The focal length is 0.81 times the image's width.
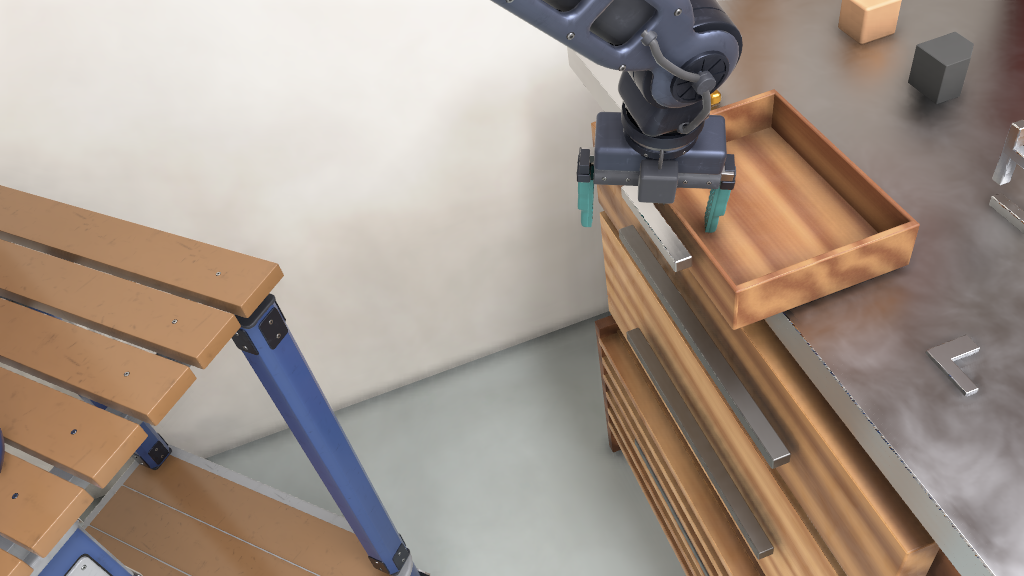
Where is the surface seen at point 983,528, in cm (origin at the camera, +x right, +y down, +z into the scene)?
(34.1, 17.4, 60.3)

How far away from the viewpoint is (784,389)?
781 mm

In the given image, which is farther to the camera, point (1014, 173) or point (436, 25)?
point (436, 25)

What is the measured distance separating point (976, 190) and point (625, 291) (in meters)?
0.51

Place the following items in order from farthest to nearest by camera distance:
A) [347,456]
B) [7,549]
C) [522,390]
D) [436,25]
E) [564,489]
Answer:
[522,390], [564,489], [436,25], [347,456], [7,549]

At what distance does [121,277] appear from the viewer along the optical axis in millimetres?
932

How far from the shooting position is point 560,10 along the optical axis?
1.783 ft

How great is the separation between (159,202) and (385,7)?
475 millimetres

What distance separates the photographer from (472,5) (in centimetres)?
127.1

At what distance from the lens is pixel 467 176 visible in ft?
4.88

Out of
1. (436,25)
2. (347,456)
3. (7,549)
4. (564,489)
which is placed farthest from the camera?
(564,489)

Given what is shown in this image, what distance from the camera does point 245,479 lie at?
1.52m

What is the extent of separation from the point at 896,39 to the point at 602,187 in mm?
406

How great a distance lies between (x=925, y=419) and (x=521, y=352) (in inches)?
47.36

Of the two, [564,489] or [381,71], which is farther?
[564,489]

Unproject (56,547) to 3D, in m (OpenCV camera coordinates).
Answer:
(-0.409, 0.233, 0.747)

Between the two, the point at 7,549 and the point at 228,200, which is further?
the point at 228,200

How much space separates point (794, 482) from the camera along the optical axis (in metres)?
0.84

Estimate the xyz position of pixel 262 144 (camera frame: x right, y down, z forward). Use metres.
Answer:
(-0.394, -0.226, 1.313)

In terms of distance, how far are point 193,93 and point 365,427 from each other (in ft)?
2.64

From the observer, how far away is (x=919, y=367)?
0.70 metres

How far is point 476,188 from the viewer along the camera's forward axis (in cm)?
151.3

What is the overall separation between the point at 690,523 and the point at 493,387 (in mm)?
661
